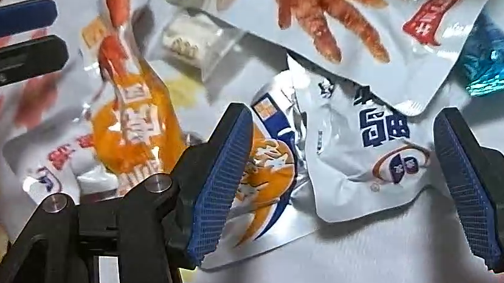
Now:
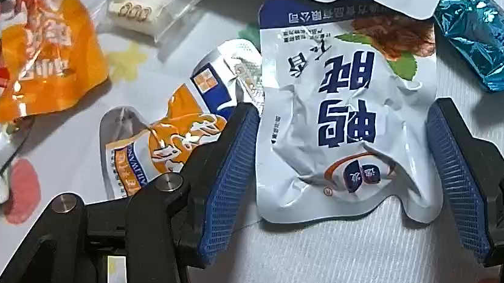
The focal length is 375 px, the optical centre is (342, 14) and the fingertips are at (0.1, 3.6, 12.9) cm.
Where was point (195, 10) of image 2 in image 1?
[240, 45]
